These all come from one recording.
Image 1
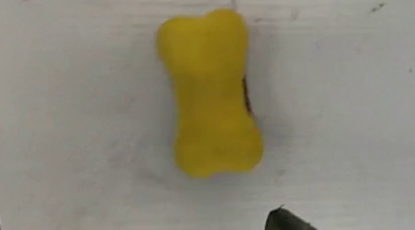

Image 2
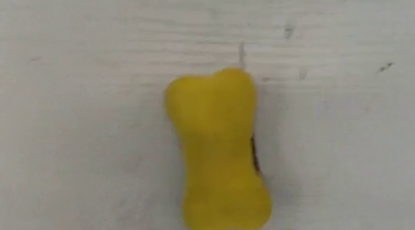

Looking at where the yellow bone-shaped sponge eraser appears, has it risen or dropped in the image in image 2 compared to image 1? dropped
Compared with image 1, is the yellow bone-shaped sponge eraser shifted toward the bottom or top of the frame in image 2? bottom
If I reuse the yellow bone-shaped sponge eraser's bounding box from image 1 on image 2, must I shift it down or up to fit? down
